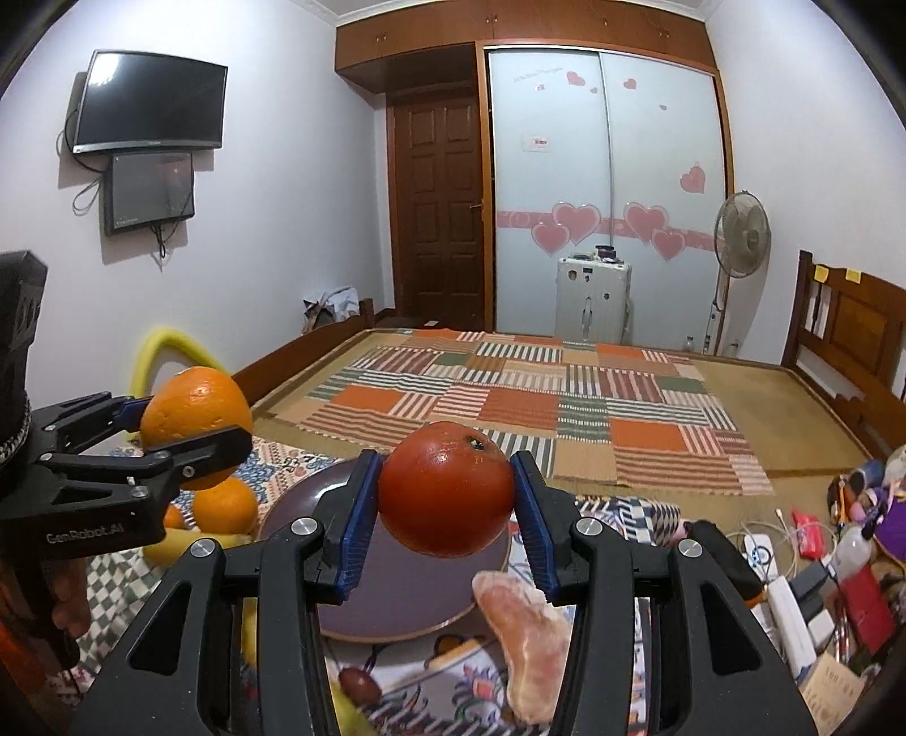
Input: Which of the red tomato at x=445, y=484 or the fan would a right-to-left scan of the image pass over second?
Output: the red tomato
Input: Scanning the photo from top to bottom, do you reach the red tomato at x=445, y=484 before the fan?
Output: no
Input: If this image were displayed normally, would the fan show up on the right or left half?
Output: right
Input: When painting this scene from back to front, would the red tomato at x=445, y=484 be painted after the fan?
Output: yes
